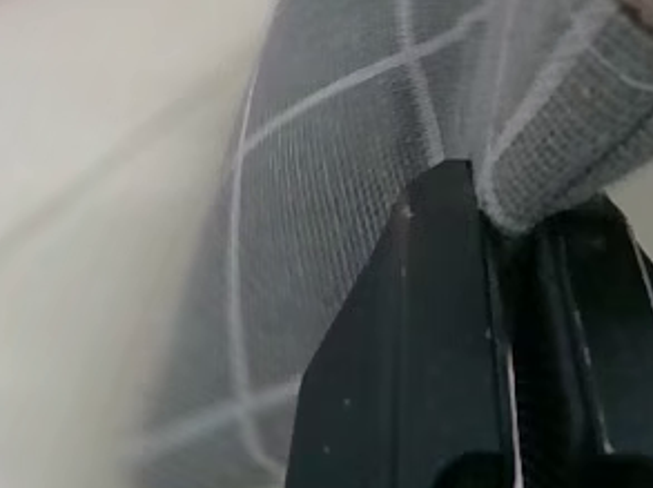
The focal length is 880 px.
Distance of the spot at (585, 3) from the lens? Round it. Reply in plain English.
It's roughly 6 cm from the lens.
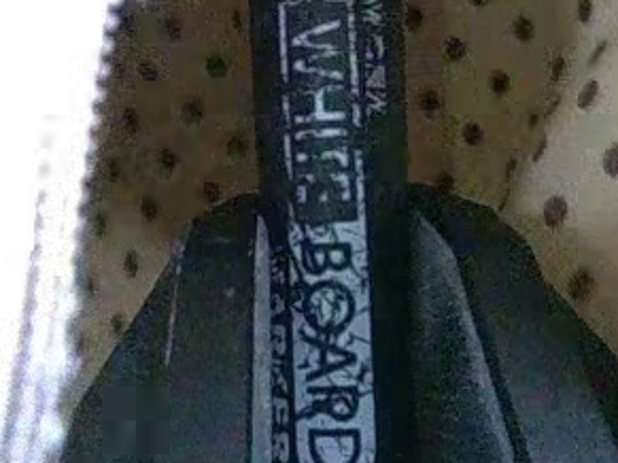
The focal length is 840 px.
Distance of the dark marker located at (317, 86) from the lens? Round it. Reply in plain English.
It's roughly 9 cm from the lens.
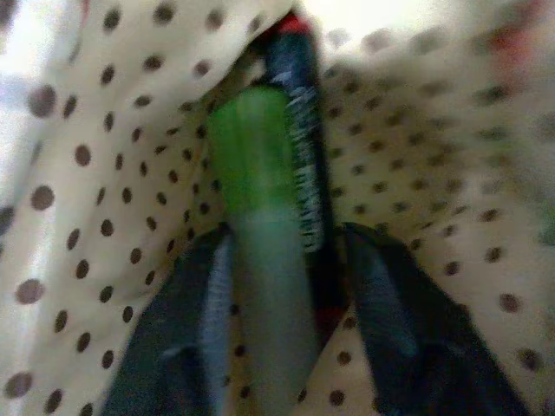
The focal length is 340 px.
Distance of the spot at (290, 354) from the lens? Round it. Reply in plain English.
It's roughly 10 cm from the lens.
